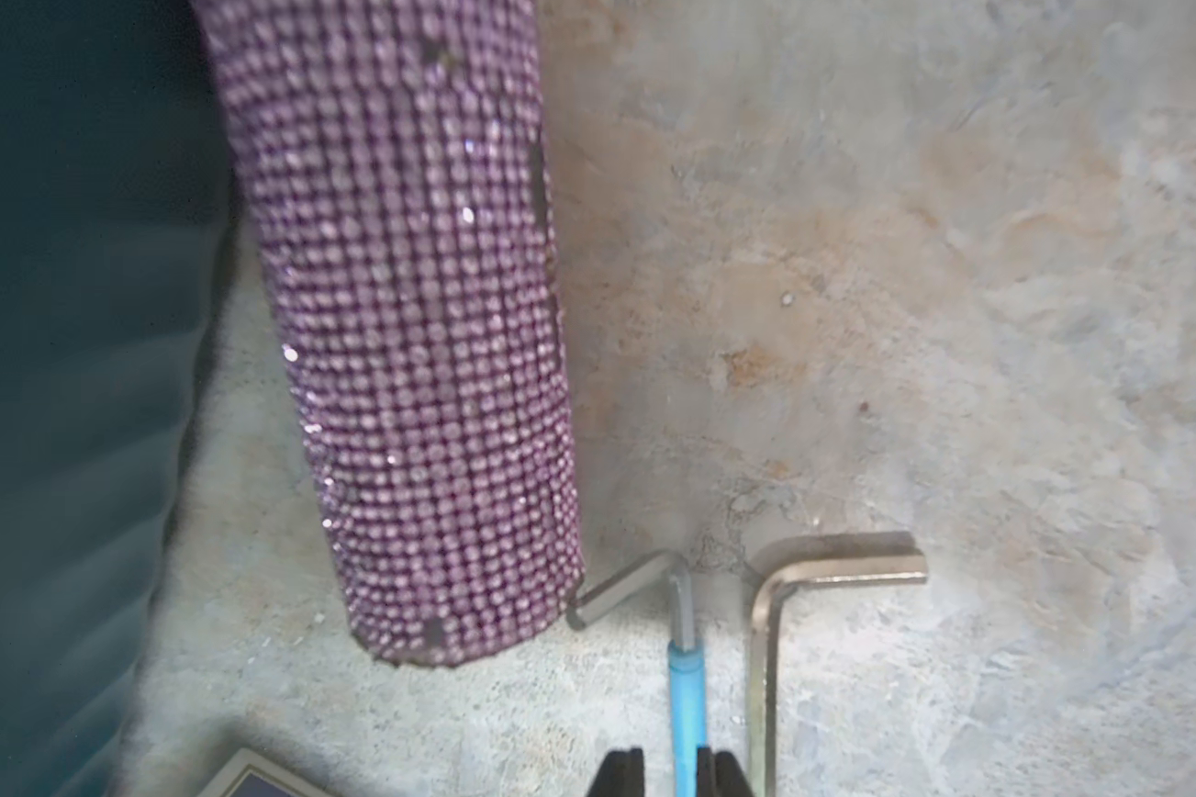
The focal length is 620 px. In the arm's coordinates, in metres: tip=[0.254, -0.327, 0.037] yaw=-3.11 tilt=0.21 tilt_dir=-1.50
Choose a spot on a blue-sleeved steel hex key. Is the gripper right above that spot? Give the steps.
Blue-sleeved steel hex key: at (687, 704)
Where the gripper would land: (681, 664)
Gap right in the picture ≈ 0.001 m
Gap up in the picture ≈ -0.008 m
Picture right, in the arm's axes = (cos(yaw), sin(yaw)) = (cos(-3.11), sin(-3.11)) = (-1.000, -0.032)
Picture up, in the arm's axes = (-sin(yaw), cos(yaw)) = (0.032, -1.000)
Move = gap right · picture right + gap up · picture up = 0.001 · (-1.000, -0.032) + (-0.008) · (0.032, -1.000) = (-0.001, 0.008) m
Goal = tip + move = (0.254, -0.327) + (-0.001, 0.008) = (0.253, -0.319) m
Distance to move = √((-0.001)² + 0.008²) = 0.008 m
Lined up (within 0.02 m)? 0.008 < 0.02, so yes
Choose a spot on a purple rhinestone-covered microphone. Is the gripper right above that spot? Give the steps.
Purple rhinestone-covered microphone: at (408, 275)
Where the gripper would land: (681, 664)
Gap right in the picture ≈ -0.031 m
Gap up in the picture ≈ 0.069 m
Picture right, in the arm's axes = (cos(yaw), sin(yaw)) = (cos(-3.11), sin(-3.11)) = (-1.000, -0.032)
Picture up, in the arm's axes = (-sin(yaw), cos(yaw)) = (0.032, -1.000)
Move = gap right · picture right + gap up · picture up = -0.031 · (-1.000, -0.032) + 0.069 · (0.032, -1.000) = (0.033, -0.068) m
Goal = tip + move = (0.254, -0.327) + (0.033, -0.068) = (0.287, -0.395) m
Distance to move = √(0.033² + (-0.068)²) = 0.076 m
Lined up (within 0.02 m)? 0.076 ≥ 0.02, so no
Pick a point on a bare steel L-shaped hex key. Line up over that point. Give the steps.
Bare steel L-shaped hex key: at (762, 677)
Where the gripper would land: (681, 664)
Gap right in the picture ≈ 0.016 m
Gap up in the picture ≈ -0.005 m
Picture right, in the arm's axes = (cos(yaw), sin(yaw)) = (cos(-3.11), sin(-3.11)) = (-1.000, -0.032)
Picture up, in the arm's axes = (-sin(yaw), cos(yaw)) = (0.032, -1.000)
Move = gap right · picture right + gap up · picture up = 0.016 · (-1.000, -0.032) + (-0.005) · (0.032, -1.000) = (-0.016, 0.004) m
Goal = tip + move = (0.254, -0.327) + (-0.016, 0.004) = (0.238, -0.323) m
Distance to move = √((-0.016)² + 0.004²) = 0.016 m
Already lined up (within 0.02 m)? 0.016 < 0.02, so yes
